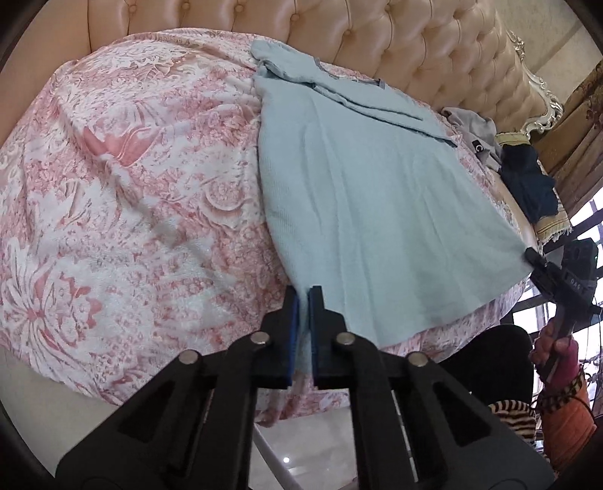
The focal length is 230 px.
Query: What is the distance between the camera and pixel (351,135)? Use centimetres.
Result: ~23.0 centimetres.
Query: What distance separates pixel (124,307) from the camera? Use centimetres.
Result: ~10.0 centimetres.
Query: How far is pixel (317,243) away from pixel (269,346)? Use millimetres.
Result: ~82 millimetres.
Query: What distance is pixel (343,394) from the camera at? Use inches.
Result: ~5.4 inches.
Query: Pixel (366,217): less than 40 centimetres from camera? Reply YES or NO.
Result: YES.
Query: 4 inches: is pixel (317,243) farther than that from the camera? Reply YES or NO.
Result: YES.
